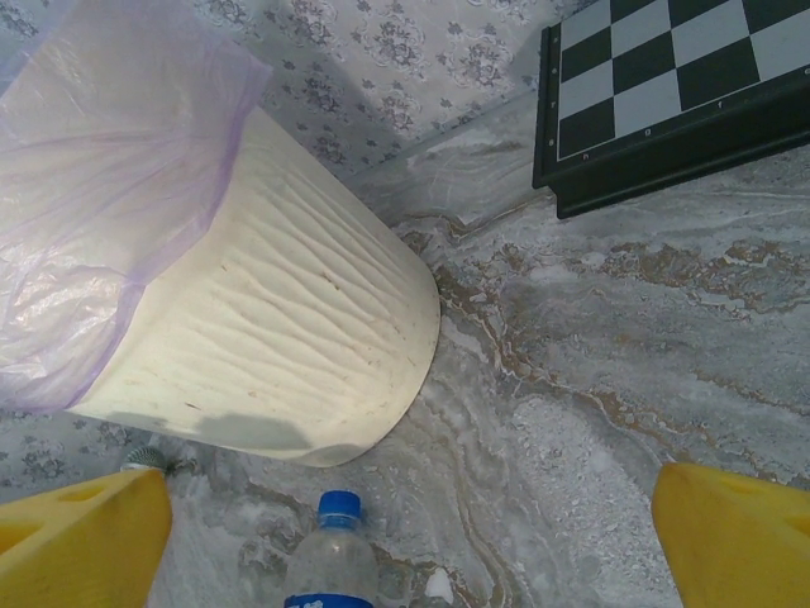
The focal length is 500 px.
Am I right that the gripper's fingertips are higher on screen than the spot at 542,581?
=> Yes.
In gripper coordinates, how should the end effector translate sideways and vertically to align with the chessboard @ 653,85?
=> Right by 16.1cm, then up by 6.5cm.
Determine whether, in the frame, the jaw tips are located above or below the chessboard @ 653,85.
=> Below.
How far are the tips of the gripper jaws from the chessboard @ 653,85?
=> 32.9cm.
